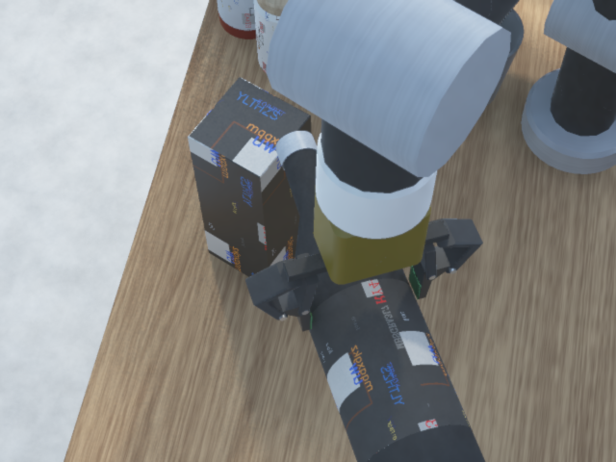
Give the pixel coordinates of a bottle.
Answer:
(377, 349)

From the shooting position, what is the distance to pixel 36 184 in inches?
76.32

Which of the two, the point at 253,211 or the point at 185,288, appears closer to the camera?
the point at 253,211

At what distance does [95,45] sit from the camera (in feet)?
6.843

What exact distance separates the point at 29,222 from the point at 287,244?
99.6 centimetres

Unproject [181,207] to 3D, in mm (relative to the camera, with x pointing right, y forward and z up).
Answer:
(-121, 1081, 23)

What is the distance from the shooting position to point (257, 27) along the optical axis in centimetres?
110.2

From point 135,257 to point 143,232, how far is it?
0.028 metres

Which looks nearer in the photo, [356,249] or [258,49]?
[356,249]

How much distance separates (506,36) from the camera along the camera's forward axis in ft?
1.796

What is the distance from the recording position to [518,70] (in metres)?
1.157

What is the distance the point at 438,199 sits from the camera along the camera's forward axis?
1.083 meters

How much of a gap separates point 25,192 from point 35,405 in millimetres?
392

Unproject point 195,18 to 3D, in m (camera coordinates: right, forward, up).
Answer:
(-0.210, 2.115, 0.398)

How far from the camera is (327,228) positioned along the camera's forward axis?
0.663m

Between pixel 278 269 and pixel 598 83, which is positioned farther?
pixel 598 83

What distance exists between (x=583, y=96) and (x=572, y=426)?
0.297 metres

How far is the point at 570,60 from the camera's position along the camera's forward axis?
101.1 centimetres
